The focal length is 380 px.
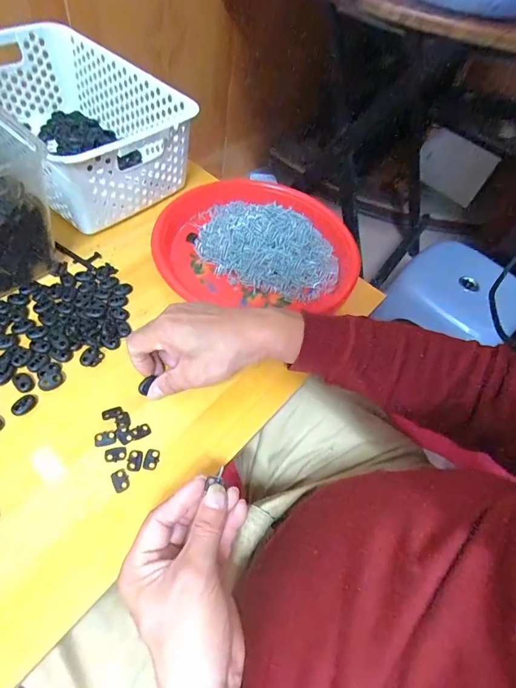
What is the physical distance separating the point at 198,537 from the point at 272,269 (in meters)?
0.314

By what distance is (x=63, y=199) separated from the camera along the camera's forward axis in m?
0.436

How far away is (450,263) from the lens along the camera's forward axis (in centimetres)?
99.6

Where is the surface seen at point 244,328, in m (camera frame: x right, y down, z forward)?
(-0.011, -0.014, 0.336)

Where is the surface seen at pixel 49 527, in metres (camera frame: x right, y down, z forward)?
(-0.169, 0.149, 0.310)

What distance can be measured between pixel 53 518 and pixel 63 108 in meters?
0.621

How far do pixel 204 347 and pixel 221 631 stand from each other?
0.656 ft

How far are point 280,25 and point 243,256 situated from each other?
0.537 m

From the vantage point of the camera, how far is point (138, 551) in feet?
0.875

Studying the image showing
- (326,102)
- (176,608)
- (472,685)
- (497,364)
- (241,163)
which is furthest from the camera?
(241,163)

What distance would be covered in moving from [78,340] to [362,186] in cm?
132.3

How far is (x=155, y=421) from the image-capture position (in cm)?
36.4

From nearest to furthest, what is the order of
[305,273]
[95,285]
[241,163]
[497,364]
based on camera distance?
[497,364]
[95,285]
[305,273]
[241,163]

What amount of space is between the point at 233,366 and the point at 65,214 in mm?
310

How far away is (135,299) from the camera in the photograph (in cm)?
44.2

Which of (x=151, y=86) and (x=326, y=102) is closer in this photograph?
(x=151, y=86)

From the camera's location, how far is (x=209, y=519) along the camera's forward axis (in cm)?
27.4

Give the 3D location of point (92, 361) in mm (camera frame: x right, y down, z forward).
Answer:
(-168, 18, 387)

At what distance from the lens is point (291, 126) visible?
113.3 cm

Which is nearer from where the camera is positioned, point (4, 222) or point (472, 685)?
point (472, 685)

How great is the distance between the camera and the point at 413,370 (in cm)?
35.6

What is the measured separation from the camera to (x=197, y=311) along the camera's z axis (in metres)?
0.344

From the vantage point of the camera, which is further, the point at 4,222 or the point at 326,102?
the point at 326,102
